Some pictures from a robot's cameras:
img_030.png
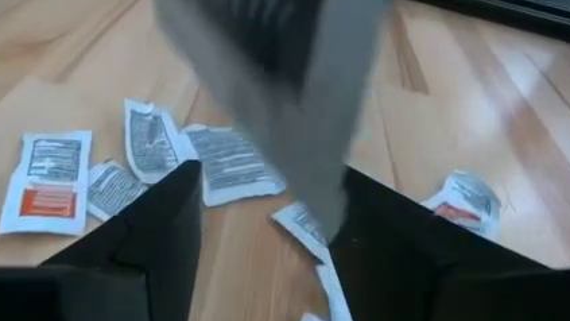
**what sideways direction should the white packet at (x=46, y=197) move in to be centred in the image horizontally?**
right

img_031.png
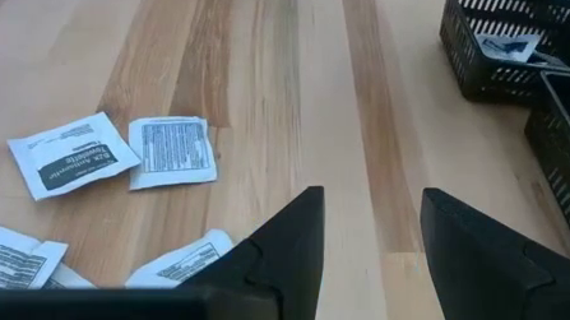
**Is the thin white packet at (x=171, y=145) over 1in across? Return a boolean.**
true

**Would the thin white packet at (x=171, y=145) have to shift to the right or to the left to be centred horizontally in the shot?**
right

